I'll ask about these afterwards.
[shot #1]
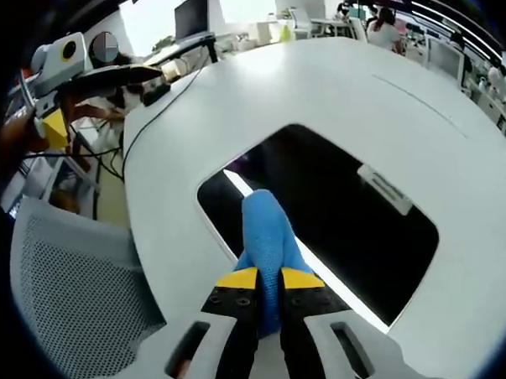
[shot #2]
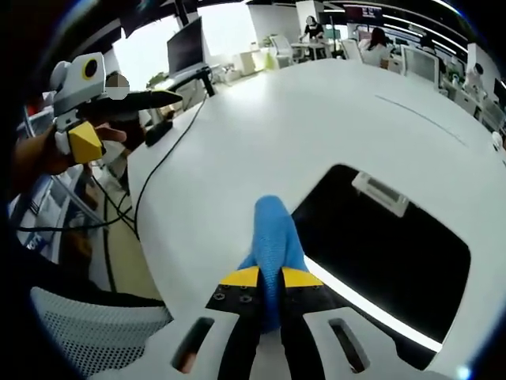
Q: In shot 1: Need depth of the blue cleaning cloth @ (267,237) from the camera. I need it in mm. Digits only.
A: 116
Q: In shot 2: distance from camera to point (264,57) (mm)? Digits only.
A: 3017
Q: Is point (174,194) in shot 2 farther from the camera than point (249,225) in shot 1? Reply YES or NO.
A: YES
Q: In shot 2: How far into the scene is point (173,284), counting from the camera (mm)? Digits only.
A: 142
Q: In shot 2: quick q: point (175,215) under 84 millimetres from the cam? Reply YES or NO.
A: NO
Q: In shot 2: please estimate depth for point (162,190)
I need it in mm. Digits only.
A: 238
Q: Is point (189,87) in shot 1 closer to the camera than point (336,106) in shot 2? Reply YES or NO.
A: NO
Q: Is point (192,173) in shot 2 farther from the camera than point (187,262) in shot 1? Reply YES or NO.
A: YES
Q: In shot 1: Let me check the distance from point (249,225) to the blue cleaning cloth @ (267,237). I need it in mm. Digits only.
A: 17
